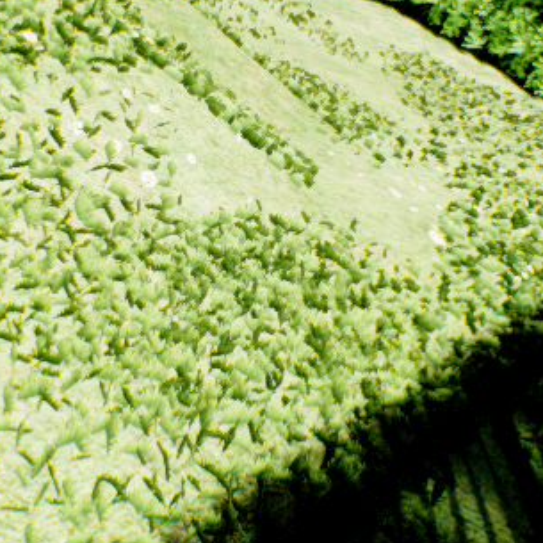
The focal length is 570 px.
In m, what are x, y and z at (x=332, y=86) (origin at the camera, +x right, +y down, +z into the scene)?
(0.67, -2.05, 6.05)

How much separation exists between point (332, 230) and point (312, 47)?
13.6 ft

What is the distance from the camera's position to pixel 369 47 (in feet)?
28.6

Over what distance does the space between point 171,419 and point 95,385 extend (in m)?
0.31

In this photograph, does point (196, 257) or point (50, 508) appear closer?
point (50, 508)

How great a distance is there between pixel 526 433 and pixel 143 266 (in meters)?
2.17

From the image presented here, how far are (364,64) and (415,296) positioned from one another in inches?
195

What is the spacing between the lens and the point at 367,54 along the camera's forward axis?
8.31 meters

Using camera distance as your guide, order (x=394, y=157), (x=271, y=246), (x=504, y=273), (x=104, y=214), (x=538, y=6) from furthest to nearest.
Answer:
(x=538, y=6) → (x=394, y=157) → (x=504, y=273) → (x=271, y=246) → (x=104, y=214)

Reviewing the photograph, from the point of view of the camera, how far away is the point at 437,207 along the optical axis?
15.6 ft

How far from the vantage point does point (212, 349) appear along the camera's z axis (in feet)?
8.57

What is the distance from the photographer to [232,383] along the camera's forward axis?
241 cm

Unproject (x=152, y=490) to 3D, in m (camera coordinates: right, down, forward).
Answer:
(-0.40, 0.70, 2.06)

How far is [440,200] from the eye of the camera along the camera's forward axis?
5077 millimetres

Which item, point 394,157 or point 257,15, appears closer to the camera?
point 394,157

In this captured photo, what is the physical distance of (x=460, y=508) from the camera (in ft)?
8.68

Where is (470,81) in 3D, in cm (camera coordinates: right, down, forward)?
(347, -335, 970)

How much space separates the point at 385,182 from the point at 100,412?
130 inches

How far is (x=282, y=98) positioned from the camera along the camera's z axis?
480 centimetres

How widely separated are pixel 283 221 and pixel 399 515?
5.32 ft

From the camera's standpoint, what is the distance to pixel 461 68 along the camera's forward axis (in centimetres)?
1029

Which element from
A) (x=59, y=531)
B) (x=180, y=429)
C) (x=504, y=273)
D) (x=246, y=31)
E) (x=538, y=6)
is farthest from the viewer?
(x=538, y=6)
